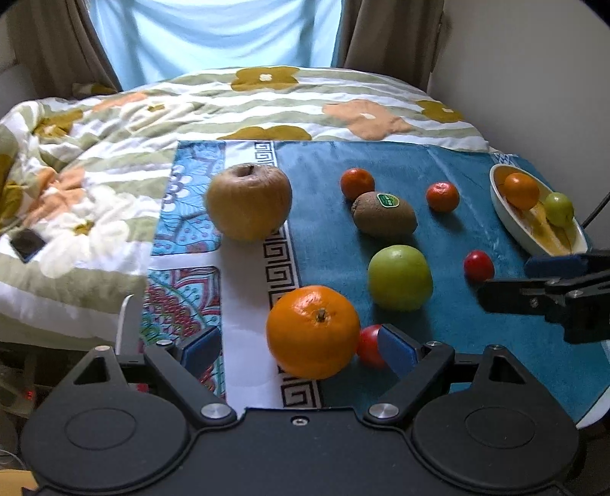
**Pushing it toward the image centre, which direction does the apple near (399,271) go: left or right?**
left

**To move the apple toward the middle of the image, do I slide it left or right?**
left

